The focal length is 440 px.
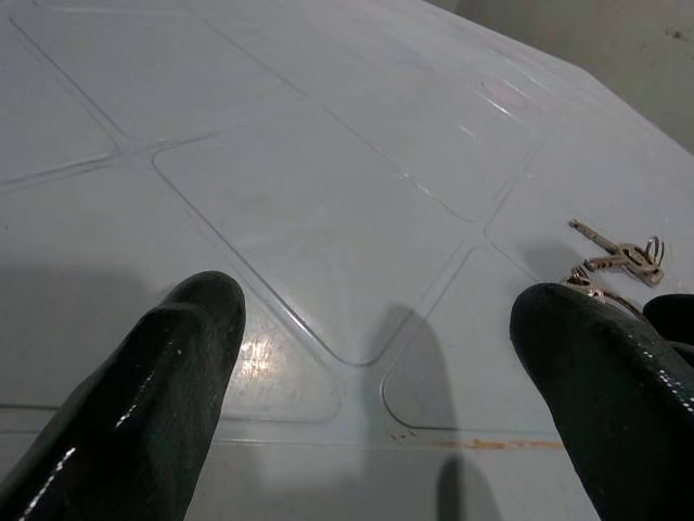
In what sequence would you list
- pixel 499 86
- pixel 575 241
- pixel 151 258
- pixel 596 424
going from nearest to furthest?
1. pixel 596 424
2. pixel 151 258
3. pixel 575 241
4. pixel 499 86

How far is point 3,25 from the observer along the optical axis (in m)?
0.170

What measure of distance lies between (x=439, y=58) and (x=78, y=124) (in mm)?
354

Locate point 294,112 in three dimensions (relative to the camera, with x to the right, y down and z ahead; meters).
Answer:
(-0.027, -0.071, 0.211)

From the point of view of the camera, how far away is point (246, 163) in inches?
6.49

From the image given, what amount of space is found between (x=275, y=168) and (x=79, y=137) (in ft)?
0.215

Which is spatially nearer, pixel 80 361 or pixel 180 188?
pixel 80 361

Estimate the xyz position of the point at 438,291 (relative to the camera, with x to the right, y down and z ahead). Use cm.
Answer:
(3.1, 1.1, 15.4)

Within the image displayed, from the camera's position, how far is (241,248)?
132mm

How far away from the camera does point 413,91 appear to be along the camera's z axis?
1.011ft

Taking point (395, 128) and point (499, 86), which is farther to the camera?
point (499, 86)

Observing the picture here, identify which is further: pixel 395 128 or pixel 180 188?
pixel 395 128

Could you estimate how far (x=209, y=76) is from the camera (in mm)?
206

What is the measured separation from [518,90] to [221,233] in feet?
1.347

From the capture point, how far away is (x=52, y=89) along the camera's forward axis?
152 mm

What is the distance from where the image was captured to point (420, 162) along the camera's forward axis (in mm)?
225

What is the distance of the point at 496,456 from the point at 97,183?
0.137 meters

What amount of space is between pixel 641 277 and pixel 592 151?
7.54 inches

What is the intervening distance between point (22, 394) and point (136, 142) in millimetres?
93

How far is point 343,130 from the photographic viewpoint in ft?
0.711

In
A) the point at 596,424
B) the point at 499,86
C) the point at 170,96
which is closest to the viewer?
the point at 596,424

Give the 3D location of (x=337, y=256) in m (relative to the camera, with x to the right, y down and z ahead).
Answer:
(-0.004, -0.001, 0.146)

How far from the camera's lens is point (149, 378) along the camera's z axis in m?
0.063
